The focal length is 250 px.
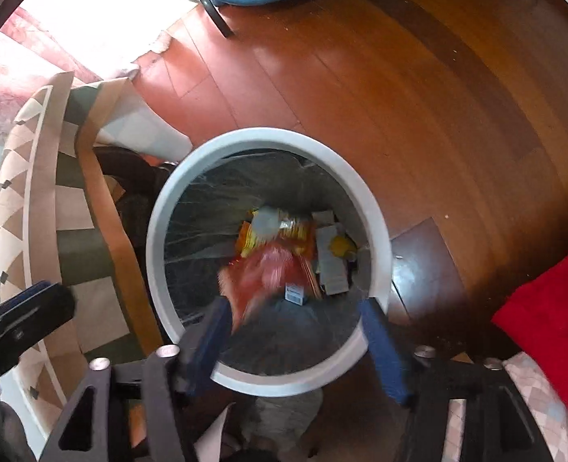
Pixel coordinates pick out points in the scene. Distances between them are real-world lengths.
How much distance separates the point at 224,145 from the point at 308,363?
21.9 centimetres

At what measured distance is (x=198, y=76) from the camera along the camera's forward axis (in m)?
0.587

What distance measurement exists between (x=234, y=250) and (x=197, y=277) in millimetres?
83

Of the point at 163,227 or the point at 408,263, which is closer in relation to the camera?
the point at 163,227

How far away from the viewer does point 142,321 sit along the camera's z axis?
27.8cm

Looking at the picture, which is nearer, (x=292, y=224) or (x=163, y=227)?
(x=163, y=227)

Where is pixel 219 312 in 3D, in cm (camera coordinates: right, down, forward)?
(-2.9, 3.5, 10.4)

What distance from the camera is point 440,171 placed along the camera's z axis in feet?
1.282

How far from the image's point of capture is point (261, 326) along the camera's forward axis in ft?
1.058

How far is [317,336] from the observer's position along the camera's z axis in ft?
0.892

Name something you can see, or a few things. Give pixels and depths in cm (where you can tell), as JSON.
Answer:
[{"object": "blurred red wrapper", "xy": [265, 276]}, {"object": "white bin", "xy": [163, 205], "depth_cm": 24.3}]

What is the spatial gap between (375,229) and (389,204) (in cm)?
28.0

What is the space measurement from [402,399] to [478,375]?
31 mm

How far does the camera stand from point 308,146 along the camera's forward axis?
0.633 feet

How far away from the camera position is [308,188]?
11.74 inches

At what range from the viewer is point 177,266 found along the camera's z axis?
274mm

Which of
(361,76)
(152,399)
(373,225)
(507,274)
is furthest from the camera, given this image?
(361,76)

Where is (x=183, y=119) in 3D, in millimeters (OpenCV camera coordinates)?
(-272, -299, 589)
